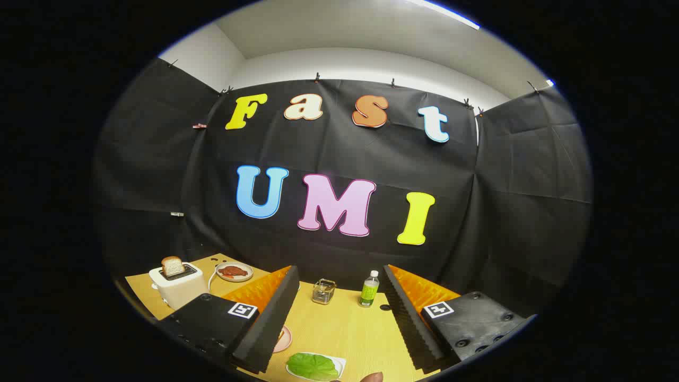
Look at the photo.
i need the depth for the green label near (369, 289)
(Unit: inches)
~22.6 in
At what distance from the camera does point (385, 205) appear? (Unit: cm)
~79.7 cm
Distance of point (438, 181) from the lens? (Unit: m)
~0.777 m
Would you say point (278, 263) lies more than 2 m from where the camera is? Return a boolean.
false
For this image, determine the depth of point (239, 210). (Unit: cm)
~86.6 cm
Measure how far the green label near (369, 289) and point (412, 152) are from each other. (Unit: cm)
~73.8 cm
